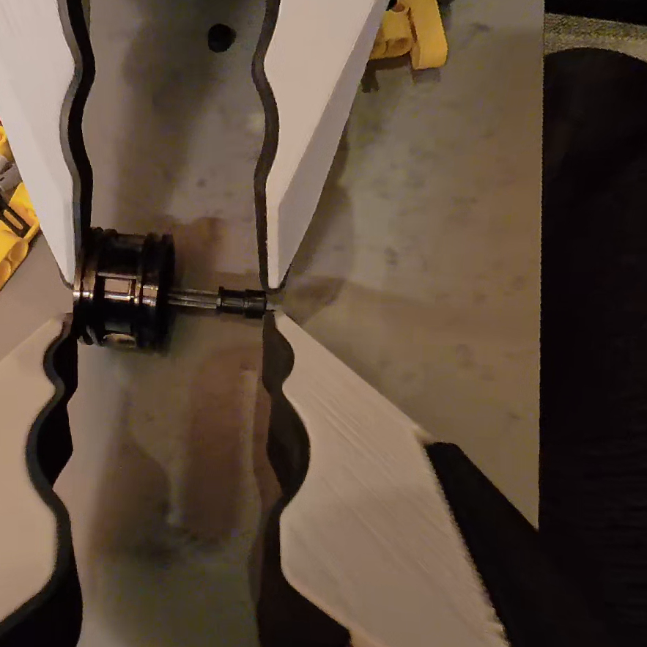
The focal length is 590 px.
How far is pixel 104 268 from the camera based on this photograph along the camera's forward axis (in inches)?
5.31

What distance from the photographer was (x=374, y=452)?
0.095 meters

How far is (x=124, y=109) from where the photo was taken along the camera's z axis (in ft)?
0.602

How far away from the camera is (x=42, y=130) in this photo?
0.120 m

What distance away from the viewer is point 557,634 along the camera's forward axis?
2.83 inches

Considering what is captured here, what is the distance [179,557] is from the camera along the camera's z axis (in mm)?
138

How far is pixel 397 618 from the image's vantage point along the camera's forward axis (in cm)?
6.9

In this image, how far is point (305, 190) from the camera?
0.139 metres
